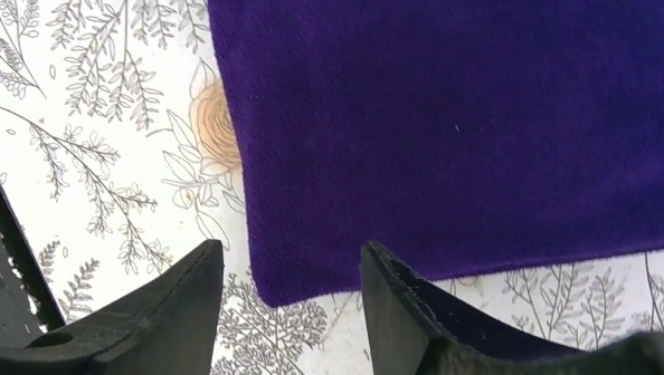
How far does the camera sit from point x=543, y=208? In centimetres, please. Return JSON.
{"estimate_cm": 19.1}
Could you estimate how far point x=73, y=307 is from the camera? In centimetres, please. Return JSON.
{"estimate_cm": 21.3}
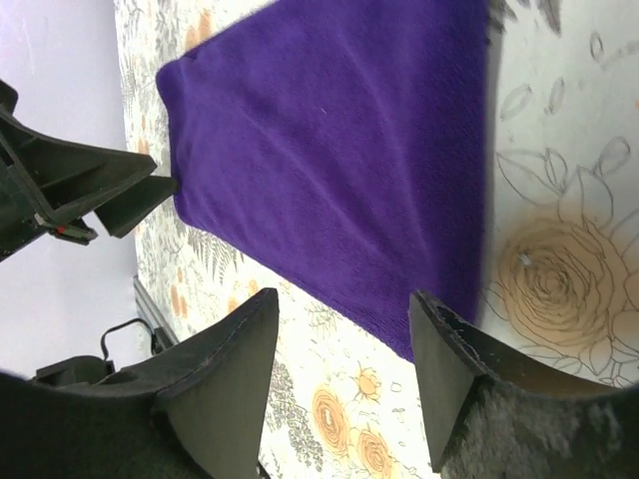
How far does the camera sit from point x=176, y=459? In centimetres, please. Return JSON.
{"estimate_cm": 6.3}
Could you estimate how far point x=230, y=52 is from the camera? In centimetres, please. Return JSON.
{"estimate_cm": 29.3}
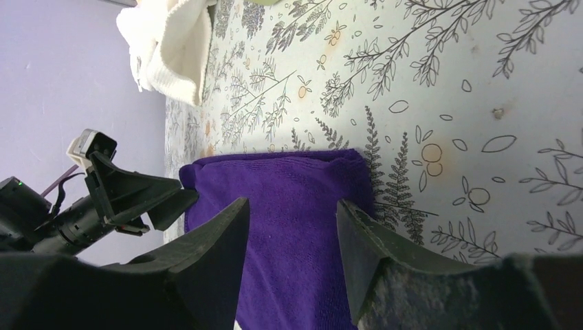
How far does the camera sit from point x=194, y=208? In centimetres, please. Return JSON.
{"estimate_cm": 41.7}
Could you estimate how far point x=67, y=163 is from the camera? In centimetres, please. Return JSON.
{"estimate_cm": 68.6}
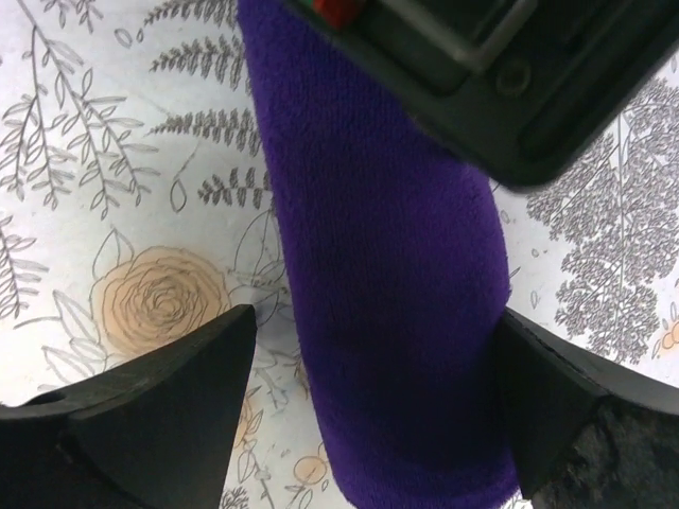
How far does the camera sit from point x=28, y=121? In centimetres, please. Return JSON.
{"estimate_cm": 13.2}
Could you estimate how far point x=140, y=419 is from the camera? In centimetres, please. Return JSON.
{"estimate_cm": 8.0}
